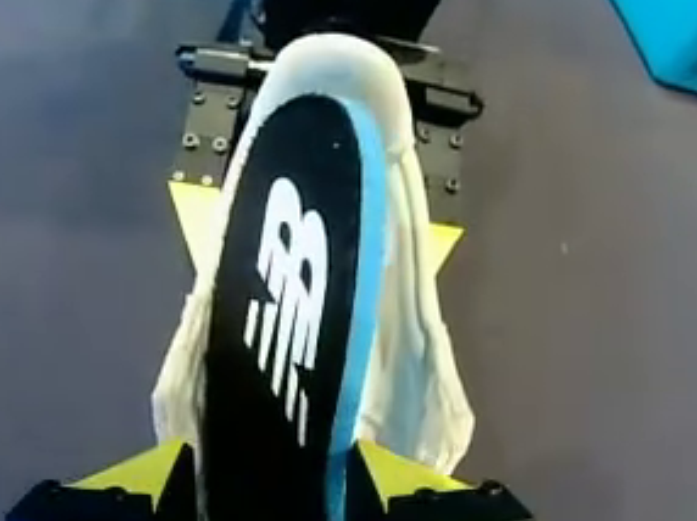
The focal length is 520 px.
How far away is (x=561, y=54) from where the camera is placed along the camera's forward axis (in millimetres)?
327

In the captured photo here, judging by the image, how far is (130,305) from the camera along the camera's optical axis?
220mm

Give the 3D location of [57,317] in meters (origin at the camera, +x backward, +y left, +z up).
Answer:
(-0.212, 0.136, -0.028)

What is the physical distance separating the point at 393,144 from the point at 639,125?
0.263 metres

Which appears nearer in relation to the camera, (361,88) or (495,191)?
(361,88)

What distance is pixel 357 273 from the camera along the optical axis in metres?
0.106

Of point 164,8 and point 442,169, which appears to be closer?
point 442,169

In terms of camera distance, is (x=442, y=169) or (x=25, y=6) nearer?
(x=442, y=169)

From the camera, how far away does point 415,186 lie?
16.0 centimetres

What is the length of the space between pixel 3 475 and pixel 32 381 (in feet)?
0.162

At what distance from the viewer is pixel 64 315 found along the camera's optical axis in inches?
8.37

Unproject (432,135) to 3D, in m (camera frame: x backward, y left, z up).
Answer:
(-0.212, -0.037, 0.053)

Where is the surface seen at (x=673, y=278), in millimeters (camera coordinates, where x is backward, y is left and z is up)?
(-277, -207, -12)

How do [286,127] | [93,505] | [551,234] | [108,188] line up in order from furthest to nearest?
[551,234] → [108,188] → [286,127] → [93,505]

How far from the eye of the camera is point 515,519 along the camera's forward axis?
3.19 inches

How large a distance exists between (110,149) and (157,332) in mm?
104

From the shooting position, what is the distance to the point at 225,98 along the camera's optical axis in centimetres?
19.5

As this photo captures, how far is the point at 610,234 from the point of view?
0.278 m

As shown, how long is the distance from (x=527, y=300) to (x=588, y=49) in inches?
8.50

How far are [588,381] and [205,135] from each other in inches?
8.71

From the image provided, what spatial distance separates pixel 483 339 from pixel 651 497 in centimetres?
14.2

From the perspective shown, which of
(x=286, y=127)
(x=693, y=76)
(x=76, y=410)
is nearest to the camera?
(x=286, y=127)

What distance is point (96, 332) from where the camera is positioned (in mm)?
213
